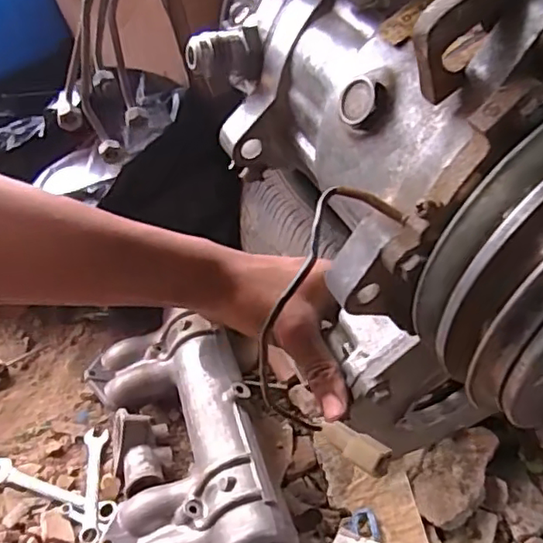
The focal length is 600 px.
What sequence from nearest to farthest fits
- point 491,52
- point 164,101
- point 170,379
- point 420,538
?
point 491,52
point 420,538
point 170,379
point 164,101

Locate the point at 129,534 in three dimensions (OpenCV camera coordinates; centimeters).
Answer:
(-13.6, 25.1, 57.6)

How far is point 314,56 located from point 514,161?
10.6 cm

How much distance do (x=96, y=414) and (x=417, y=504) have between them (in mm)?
385

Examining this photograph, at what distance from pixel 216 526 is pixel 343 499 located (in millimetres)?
142

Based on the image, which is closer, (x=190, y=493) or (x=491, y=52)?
(x=491, y=52)

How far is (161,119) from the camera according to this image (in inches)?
31.83

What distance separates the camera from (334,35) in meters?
0.240

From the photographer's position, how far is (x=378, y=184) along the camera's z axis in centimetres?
21.4

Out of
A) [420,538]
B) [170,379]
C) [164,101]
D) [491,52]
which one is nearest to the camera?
[491,52]

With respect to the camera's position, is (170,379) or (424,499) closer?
(424,499)

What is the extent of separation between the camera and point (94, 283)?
358 millimetres

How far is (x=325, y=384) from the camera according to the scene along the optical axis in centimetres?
36.0

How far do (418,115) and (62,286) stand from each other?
0.239m

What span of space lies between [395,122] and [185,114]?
639mm

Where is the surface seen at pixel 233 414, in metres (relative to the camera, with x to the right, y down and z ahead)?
(-0.039, 0.145, 0.616)

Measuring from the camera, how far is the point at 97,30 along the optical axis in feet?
1.486

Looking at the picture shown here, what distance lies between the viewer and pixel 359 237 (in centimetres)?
21.2

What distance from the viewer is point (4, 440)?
712mm

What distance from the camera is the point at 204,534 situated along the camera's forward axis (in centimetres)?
54.6

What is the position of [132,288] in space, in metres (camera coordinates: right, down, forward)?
(-0.085, 0.010, 0.367)

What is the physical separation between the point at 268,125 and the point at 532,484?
509 mm
